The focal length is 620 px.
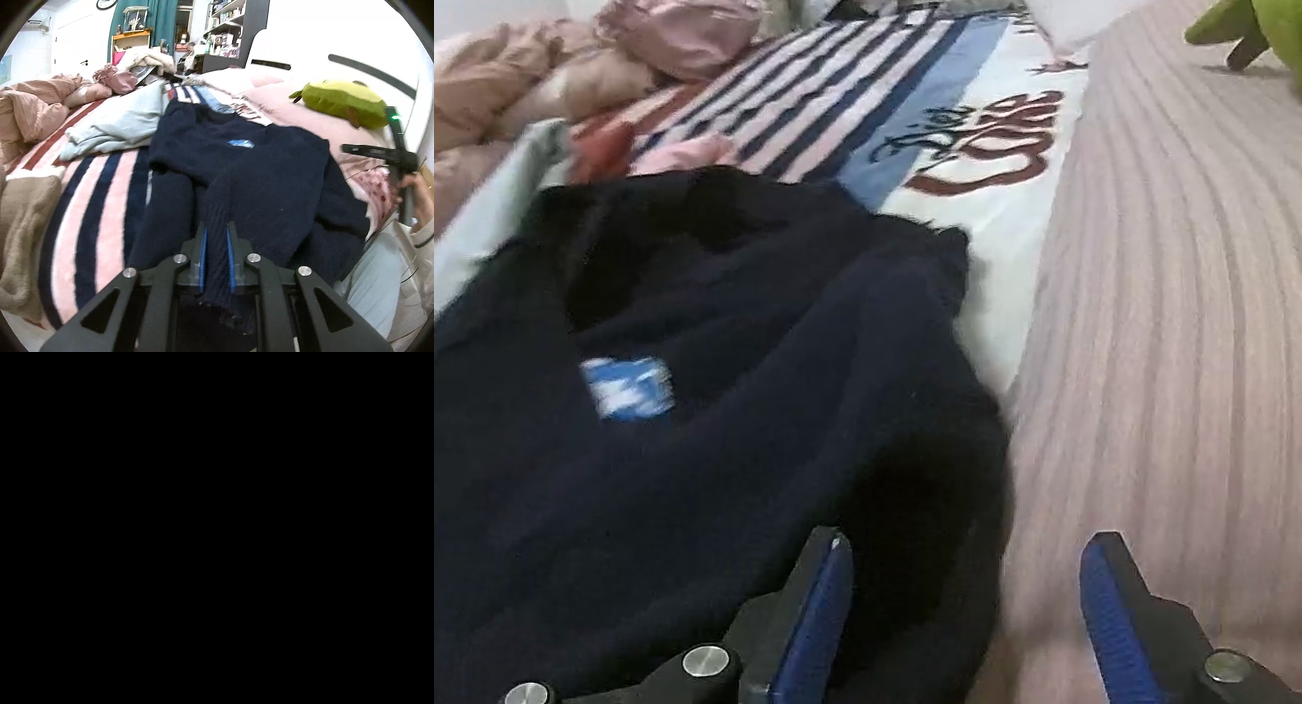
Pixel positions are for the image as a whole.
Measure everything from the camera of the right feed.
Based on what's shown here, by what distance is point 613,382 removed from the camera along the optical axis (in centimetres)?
33.2

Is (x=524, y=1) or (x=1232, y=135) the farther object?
(x=524, y=1)

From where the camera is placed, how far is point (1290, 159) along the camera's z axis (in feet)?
0.709

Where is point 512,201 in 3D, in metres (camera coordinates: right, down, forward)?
(-0.286, -0.121, 0.426)

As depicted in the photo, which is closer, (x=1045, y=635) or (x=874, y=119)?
(x=1045, y=635)

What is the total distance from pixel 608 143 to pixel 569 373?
0.240 metres

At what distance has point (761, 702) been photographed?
68 millimetres

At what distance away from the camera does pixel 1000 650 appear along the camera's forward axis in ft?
0.542

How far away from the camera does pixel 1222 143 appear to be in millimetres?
255

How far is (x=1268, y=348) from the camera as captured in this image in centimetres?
15.1

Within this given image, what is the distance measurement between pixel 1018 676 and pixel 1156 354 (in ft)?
0.350

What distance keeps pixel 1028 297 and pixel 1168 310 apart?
0.143 metres

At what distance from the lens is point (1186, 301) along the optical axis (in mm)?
182

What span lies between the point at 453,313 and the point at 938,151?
409 mm

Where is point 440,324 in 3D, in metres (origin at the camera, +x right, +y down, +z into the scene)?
(-0.295, -0.024, 0.351)

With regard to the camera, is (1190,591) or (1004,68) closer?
(1190,591)

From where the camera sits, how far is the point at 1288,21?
22.6cm
